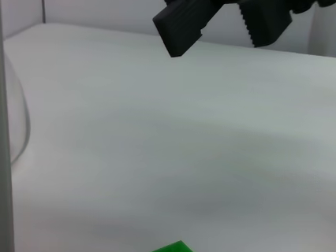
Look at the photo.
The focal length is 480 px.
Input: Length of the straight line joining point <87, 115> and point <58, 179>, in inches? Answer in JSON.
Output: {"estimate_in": 4.3}
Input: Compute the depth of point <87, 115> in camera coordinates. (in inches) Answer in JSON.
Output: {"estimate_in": 17.3}
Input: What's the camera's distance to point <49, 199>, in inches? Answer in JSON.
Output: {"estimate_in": 12.5}
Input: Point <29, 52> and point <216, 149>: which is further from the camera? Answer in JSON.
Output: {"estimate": "point <29, 52>"}
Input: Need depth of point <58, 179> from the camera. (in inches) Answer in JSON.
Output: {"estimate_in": 13.4}
